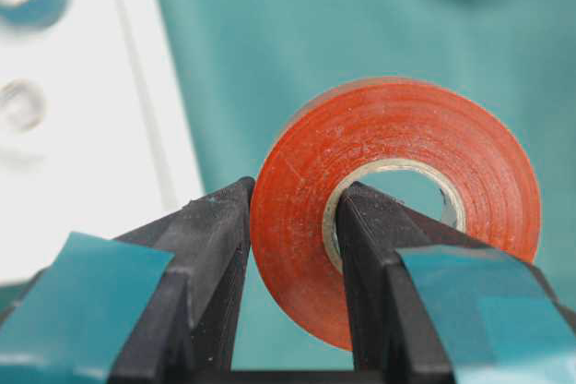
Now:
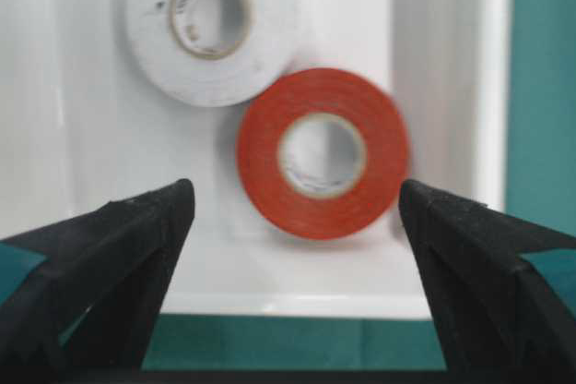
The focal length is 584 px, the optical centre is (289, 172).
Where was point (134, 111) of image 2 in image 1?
out of view
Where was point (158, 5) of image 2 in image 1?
out of view
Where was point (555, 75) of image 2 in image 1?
[223, 114]
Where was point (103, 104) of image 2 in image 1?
out of view
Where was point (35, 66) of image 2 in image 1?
out of view
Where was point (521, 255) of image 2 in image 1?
on the gripper
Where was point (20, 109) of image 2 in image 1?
out of view
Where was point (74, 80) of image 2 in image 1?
out of view
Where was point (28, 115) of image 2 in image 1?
out of view
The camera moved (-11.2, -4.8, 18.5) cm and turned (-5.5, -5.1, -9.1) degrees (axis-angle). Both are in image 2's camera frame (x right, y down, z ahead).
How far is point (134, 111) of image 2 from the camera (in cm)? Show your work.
Same point in image 1: out of view, so can't triangulate
Estimated depth ≈ 28.0 cm
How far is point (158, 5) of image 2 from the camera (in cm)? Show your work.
Same point in image 1: out of view, so can't triangulate
Estimated depth ≈ 25.0 cm
